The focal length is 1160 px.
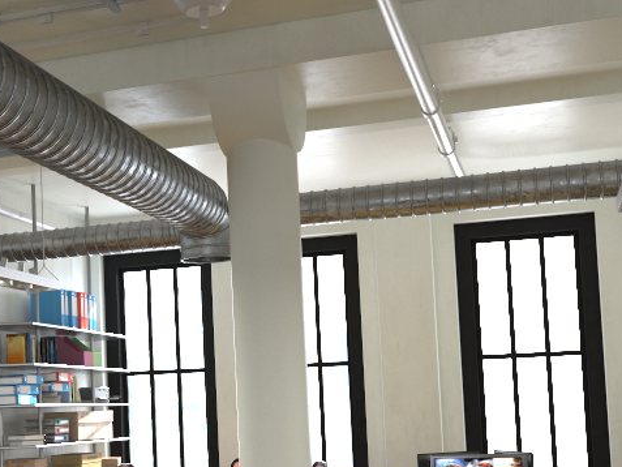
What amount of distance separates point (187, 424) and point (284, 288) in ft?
43.2

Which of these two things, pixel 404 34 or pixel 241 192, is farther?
pixel 241 192

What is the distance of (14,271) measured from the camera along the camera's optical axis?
9283 millimetres

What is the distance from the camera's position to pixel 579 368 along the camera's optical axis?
22.1 m

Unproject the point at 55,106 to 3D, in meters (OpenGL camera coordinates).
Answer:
(-1.46, 0.75, -6.63)

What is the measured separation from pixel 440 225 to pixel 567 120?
314 cm

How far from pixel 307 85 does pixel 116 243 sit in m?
3.90

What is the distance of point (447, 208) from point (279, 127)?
2820 millimetres

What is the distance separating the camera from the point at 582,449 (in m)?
21.9

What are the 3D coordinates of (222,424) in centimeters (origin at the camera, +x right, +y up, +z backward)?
(-113, -249, -1511)

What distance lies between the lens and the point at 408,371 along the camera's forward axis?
14.5 m

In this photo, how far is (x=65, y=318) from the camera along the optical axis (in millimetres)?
13566

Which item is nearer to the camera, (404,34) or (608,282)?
(404,34)

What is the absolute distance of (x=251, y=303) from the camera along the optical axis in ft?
27.7

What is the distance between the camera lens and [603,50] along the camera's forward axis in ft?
28.5

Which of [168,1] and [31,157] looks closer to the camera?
[31,157]

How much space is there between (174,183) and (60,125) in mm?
2201

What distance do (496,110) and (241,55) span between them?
10.4 feet

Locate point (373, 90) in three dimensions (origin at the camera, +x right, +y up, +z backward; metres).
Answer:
(0.44, 1.07, -9.22)

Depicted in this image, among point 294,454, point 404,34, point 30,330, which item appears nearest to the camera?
point 404,34

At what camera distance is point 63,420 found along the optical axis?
13.0 m

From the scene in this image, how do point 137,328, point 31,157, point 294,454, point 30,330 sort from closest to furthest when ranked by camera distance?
point 31,157, point 294,454, point 30,330, point 137,328

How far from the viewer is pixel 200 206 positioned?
9.68 meters
